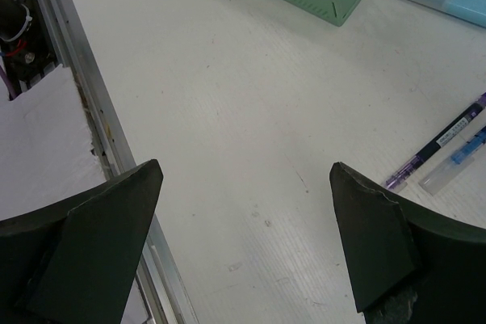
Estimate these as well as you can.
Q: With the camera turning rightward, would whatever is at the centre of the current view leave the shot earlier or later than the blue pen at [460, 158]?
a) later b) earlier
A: b
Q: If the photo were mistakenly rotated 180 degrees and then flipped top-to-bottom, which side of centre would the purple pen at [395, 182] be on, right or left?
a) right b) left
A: b
